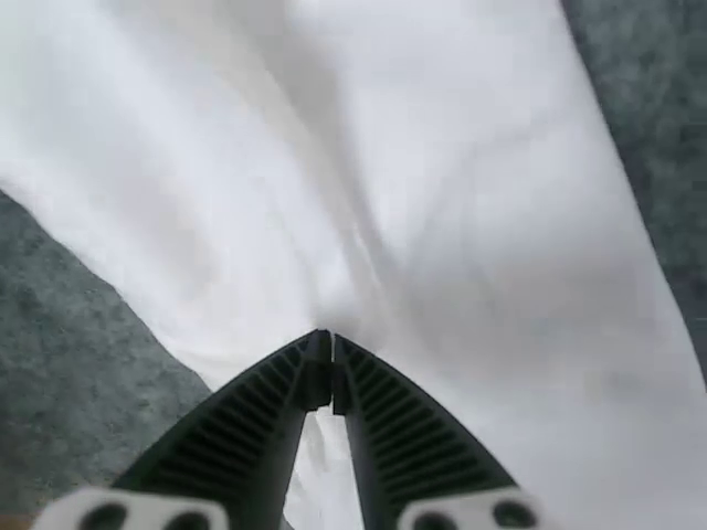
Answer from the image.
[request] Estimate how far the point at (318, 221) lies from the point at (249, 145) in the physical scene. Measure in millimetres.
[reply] 26 millimetres
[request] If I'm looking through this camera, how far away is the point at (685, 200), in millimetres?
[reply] 120 millimetres
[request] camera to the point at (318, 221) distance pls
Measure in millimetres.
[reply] 131 millimetres
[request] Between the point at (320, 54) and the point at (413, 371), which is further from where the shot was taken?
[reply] the point at (413, 371)
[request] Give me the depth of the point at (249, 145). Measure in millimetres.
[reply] 122 millimetres
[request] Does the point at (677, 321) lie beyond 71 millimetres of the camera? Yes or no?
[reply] yes
